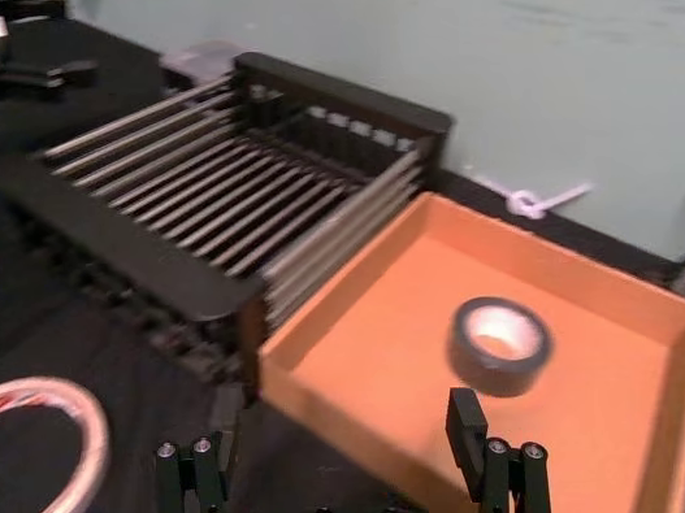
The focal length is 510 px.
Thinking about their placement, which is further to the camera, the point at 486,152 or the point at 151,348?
the point at 486,152

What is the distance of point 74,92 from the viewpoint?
58.8cm

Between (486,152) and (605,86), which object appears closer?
(605,86)

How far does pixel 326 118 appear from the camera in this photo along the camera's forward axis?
0.44m

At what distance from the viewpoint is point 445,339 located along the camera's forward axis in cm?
33.8

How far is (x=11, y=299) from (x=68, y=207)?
0.11 meters

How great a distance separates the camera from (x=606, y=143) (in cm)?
40.5

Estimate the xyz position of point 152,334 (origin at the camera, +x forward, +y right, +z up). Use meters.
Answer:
(0.319, -0.120, -0.049)

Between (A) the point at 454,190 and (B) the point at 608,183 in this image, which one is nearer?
(B) the point at 608,183

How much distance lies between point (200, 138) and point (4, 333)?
233mm

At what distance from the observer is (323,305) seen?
30.9cm

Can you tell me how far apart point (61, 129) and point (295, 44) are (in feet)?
0.86

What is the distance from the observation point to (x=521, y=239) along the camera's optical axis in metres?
0.37

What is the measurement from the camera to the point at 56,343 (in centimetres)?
31.4

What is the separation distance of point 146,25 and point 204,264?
0.60 m

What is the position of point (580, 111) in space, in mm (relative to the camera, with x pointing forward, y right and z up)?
(405, 187, 115)

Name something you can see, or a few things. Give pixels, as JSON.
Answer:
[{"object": "silver tape", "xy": [502, 346]}]

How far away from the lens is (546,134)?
16.97 inches
